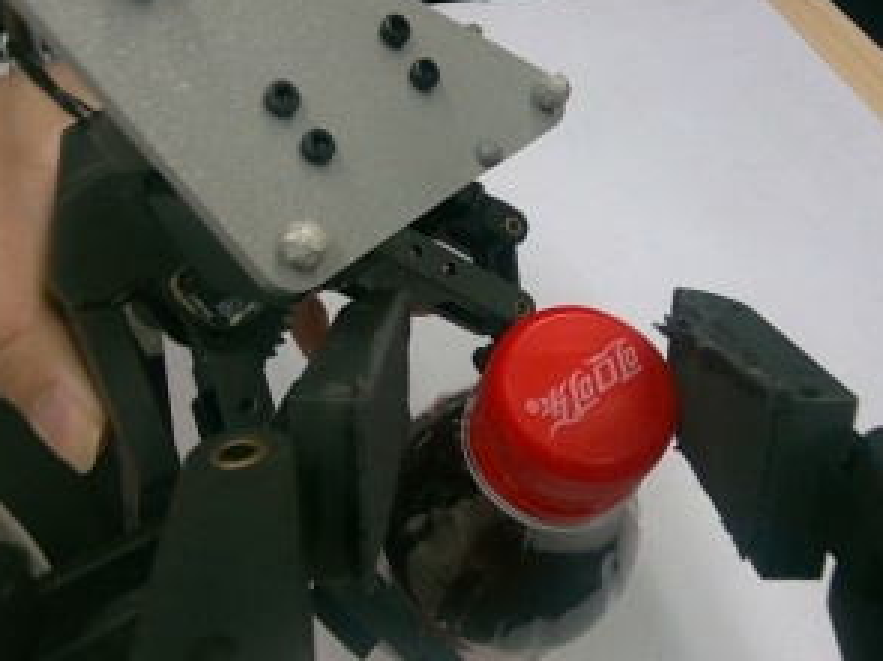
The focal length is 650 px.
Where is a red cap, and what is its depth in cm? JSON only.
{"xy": [573, 420], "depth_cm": 10.3}
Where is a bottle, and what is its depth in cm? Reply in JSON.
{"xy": [537, 447], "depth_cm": 10.0}
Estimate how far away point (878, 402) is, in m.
0.34
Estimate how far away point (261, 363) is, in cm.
13.3
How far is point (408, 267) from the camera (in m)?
0.15
